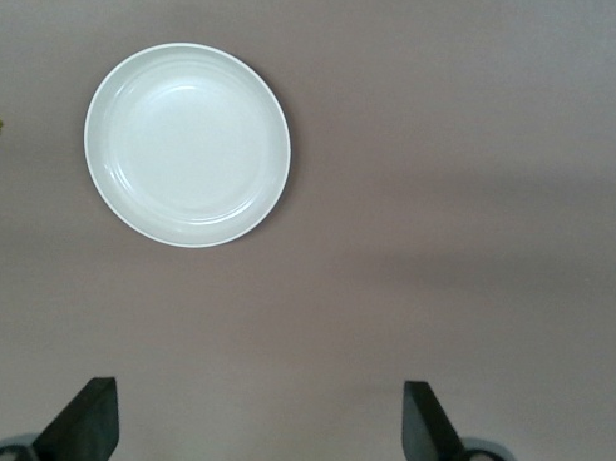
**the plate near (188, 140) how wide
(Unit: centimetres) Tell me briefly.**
19.8 cm or so.

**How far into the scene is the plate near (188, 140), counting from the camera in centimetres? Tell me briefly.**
Estimated at 48.3 cm.

